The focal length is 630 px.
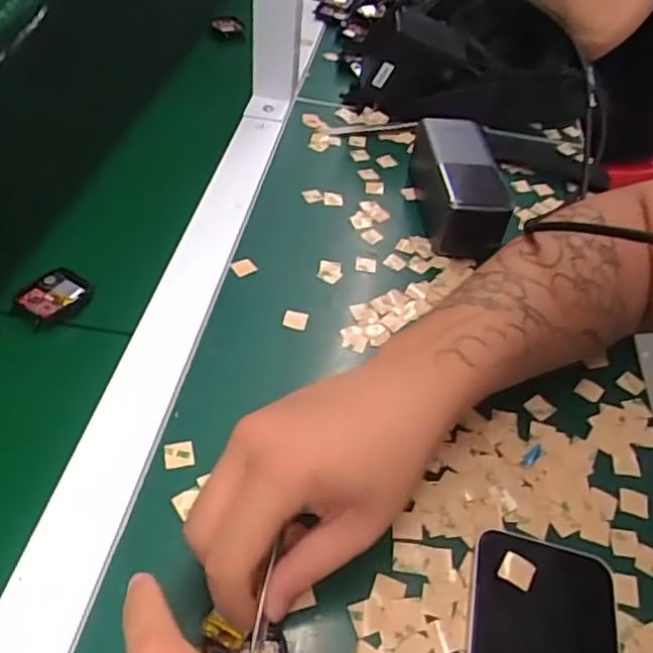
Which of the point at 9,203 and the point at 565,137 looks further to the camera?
the point at 9,203

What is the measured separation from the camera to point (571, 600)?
1.243ft

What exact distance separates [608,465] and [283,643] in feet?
0.717

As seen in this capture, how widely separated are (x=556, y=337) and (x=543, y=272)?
39mm

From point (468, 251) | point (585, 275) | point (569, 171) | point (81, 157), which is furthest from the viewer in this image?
point (81, 157)

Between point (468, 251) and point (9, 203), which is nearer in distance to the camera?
point (468, 251)

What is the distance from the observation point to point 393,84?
23.97 inches

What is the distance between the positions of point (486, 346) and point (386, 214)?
23.5 cm

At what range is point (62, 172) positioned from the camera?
786 mm

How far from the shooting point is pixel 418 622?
301 millimetres

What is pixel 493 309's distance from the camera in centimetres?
34.1

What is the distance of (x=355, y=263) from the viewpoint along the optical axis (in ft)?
1.595

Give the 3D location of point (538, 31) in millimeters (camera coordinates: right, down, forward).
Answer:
(245, -341, 728)

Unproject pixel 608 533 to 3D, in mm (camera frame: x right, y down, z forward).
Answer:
(155, 114, 346)

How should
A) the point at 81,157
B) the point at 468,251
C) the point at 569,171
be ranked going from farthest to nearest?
the point at 81,157 → the point at 569,171 → the point at 468,251

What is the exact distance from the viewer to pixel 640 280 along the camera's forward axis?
1.300ft

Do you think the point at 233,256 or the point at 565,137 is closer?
the point at 233,256

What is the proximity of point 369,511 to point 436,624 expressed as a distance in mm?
75

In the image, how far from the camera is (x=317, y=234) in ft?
1.653

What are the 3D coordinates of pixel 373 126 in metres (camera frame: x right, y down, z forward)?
(0.047, -0.199, 0.626)

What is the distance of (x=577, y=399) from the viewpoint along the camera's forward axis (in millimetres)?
412

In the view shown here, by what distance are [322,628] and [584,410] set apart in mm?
221

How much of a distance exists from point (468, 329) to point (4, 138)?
66.6 centimetres
